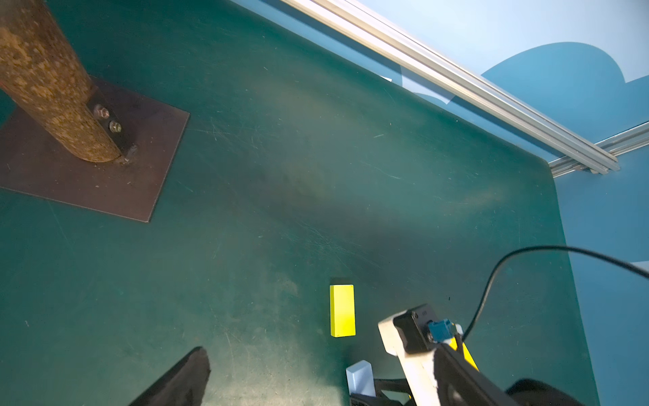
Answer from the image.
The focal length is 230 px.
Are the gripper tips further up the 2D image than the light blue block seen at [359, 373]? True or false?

True.

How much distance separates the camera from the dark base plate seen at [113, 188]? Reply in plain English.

The camera depth at the dark base plate is 24.1cm.

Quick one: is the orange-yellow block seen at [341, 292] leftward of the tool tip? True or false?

false

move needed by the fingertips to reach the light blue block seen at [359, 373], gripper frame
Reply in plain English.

To touch the light blue block seen at [359, 373], the robot must shift its gripper 4.5cm right, 18.5cm down and 9.5cm forward.

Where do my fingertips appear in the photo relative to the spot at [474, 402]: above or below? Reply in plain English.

In the photo, the fingertips are above the spot at [474, 402].

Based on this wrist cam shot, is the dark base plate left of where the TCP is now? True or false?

true

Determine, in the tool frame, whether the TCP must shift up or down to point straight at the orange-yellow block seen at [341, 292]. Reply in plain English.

In the tool frame, pointing straight at the orange-yellow block seen at [341, 292] requires the gripper to move down.

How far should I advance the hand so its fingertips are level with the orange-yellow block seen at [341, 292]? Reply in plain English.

Along where the gripper points, the separation between its tips and the orange-yellow block seen at [341, 292] is 15.6cm.

